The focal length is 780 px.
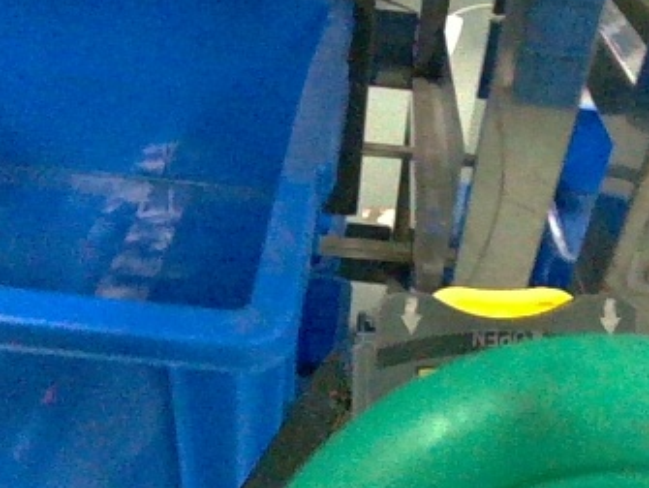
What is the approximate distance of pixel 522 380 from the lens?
7.1 centimetres

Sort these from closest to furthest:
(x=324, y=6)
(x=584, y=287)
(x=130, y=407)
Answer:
(x=130, y=407) → (x=584, y=287) → (x=324, y=6)

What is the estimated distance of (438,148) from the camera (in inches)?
34.04

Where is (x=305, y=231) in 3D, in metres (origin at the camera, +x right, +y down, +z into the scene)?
(-0.007, -0.005, 0.314)

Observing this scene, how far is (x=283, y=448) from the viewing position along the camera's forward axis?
0.097m

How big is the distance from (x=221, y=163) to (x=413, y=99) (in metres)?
0.449

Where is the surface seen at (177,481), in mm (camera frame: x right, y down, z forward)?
(-59, 97, 332)

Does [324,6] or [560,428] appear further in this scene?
[324,6]

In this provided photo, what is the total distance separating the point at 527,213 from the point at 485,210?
2.0cm

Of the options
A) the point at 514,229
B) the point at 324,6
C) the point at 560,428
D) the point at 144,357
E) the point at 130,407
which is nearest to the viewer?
the point at 560,428

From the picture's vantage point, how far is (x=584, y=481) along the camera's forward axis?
67 mm

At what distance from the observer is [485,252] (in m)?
0.382

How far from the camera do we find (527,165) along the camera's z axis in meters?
0.357

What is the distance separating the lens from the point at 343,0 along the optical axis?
0.535 m

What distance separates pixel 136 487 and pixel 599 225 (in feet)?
0.851

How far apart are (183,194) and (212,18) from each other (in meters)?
0.145

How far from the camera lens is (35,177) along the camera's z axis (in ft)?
2.092

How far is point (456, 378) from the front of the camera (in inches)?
2.91

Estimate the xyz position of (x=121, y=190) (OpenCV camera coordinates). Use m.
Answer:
(-0.157, -0.042, 0.627)

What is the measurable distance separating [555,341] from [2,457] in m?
0.315

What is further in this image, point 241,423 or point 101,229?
point 101,229

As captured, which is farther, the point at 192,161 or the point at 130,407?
the point at 192,161

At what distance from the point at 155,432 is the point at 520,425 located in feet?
0.870
